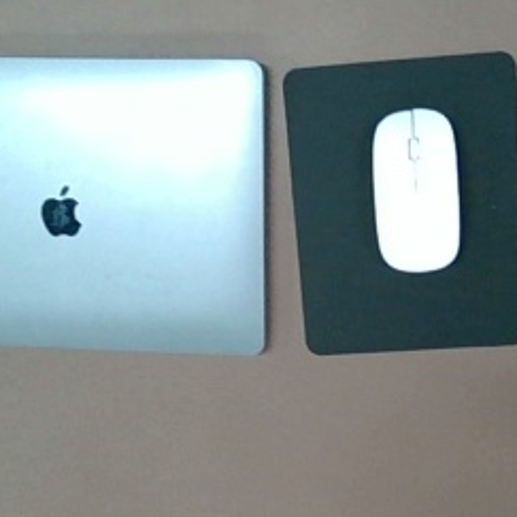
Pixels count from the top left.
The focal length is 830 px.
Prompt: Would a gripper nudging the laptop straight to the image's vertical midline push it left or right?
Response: right

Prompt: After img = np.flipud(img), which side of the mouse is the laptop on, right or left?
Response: left

